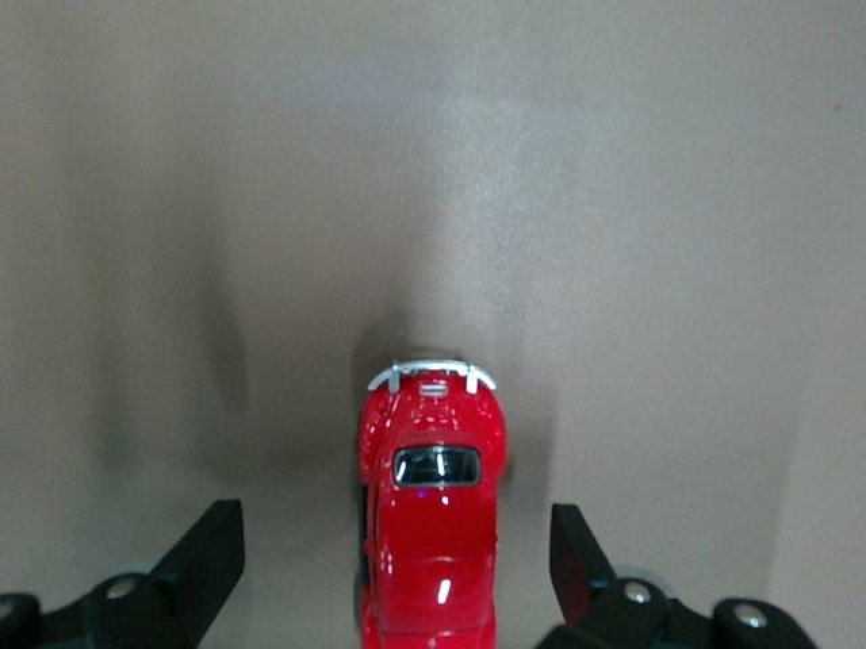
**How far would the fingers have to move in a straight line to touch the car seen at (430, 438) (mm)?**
About 35 mm.

